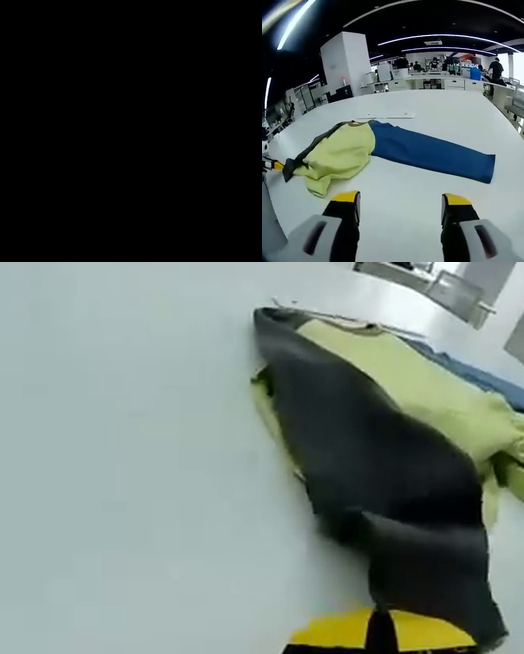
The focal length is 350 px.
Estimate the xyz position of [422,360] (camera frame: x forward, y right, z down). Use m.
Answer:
(0.399, 0.202, -0.131)

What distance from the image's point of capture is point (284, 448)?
21.8cm

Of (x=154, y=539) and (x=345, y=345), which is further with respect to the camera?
(x=345, y=345)

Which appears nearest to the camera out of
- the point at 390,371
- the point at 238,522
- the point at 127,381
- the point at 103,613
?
the point at 103,613

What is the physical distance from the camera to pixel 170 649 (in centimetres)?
11.5

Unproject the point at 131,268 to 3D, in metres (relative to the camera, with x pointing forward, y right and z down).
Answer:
(0.491, -0.249, -0.308)

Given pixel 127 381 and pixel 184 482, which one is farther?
pixel 127 381

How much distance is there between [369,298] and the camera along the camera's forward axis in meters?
0.677

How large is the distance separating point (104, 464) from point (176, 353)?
142 mm

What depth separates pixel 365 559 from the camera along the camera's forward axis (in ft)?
0.532

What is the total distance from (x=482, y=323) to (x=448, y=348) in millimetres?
3642

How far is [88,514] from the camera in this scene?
0.503 ft

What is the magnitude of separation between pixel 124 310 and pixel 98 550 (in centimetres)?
30.0

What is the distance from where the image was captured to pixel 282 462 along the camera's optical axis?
0.680ft

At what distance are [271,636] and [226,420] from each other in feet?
0.470

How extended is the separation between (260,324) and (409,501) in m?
0.256

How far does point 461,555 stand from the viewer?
12.9 cm

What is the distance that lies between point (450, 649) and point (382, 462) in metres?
0.116

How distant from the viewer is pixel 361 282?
0.845m

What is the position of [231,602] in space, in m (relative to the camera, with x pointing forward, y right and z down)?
(0.136, -0.016, 0.059)

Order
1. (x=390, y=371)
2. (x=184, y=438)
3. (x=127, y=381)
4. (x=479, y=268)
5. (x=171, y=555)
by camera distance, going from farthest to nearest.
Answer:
(x=479, y=268) → (x=390, y=371) → (x=127, y=381) → (x=184, y=438) → (x=171, y=555)

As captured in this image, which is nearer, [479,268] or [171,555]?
[171,555]

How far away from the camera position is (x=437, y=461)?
6.33 inches
